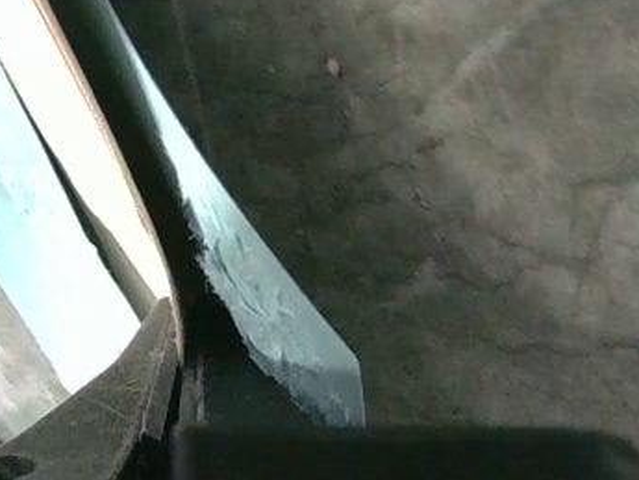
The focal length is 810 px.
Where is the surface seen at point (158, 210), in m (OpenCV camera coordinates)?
(-0.026, -0.005, 0.125)

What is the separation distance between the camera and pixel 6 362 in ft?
1.019

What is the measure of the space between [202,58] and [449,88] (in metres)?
0.038

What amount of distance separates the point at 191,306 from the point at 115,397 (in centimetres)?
3.8

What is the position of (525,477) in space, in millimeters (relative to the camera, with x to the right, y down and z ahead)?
(8, 10, 35)

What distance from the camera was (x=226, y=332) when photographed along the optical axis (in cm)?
12.1

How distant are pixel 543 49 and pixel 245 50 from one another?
0.130 feet

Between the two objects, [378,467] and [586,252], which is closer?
[378,467]

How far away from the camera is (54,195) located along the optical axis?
156 mm

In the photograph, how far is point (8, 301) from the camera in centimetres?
25.4

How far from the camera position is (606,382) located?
9.5 cm

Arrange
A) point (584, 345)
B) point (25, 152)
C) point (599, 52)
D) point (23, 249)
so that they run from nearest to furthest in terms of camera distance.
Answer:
point (599, 52) → point (584, 345) → point (25, 152) → point (23, 249)

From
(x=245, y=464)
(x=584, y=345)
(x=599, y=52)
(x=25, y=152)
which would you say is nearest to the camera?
(x=245, y=464)

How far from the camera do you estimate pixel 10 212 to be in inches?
7.16

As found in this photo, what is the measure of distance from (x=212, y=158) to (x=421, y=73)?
0.045 meters

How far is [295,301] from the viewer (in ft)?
0.380

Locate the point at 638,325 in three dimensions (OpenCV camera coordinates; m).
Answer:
(0.032, 0.009, 0.087)

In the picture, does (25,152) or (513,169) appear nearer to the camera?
(513,169)

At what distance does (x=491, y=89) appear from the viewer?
3.16 inches

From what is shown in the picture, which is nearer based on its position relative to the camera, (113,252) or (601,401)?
(601,401)

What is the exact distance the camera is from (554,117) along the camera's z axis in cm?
7.8

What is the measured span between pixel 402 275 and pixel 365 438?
0.073m

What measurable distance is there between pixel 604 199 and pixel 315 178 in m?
0.039
